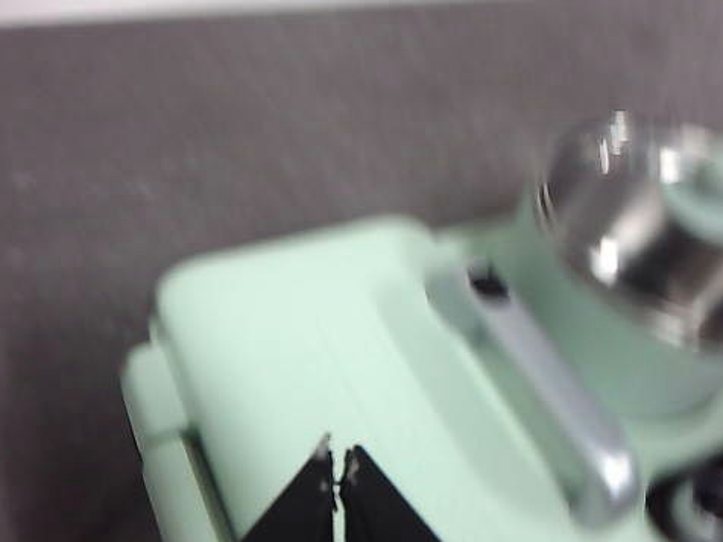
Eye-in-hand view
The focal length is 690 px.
Estimate the real-world distance between the spot at pixel column 228, row 41 and the flat griddle cover near column 299, row 351. Use a full sentence.

A straight line from the spot at pixel column 228, row 41 to the flat griddle cover near column 299, row 351 would be 15.9 inches long.

If I'm looking through this camera, how far away is the flat griddle cover near column 299, row 351? Use a full sentence.

The distance from the camera to the flat griddle cover near column 299, row 351 is 13.0 inches.

What's the range from the camera to the spot at pixel column 266, row 515? Use a full sentence.

The camera is separated from the spot at pixel column 266, row 515 by 3.6 inches.

What distance is the spot at pixel column 322, row 59 from the camera at? Use a full sentence.

Along the camera's viewing axis, the spot at pixel column 322, row 59 is 25.4 inches out.

